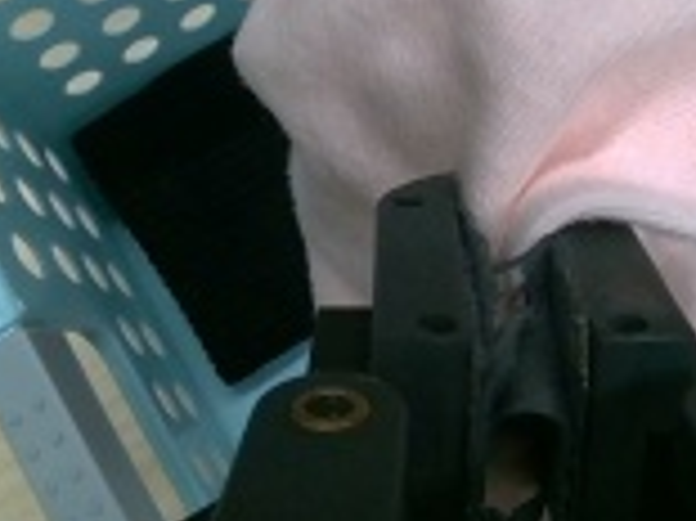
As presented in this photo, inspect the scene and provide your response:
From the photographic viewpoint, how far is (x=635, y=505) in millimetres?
77

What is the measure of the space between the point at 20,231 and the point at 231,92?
76 millimetres

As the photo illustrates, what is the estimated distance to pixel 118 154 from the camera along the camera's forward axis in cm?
23.2

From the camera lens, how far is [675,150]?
97 mm

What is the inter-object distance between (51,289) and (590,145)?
0.108 m

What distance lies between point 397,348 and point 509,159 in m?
0.028

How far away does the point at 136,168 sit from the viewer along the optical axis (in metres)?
0.231

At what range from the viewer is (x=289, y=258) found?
229mm

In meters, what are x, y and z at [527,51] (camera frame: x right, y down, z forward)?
(0.018, -0.021, 0.094)

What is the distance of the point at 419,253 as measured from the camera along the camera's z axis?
8.8 cm

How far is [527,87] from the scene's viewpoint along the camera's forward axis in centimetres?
9.4

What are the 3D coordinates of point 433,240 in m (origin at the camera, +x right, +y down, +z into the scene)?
(0.008, -0.002, 0.090)

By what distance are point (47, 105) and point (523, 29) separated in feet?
0.498

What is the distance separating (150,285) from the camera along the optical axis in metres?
0.236

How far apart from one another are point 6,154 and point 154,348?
0.165 ft

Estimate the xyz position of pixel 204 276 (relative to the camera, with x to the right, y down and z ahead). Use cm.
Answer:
(-3.3, 0.3, 22.7)

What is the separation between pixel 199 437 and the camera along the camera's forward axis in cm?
20.5

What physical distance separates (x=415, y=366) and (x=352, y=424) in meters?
0.010
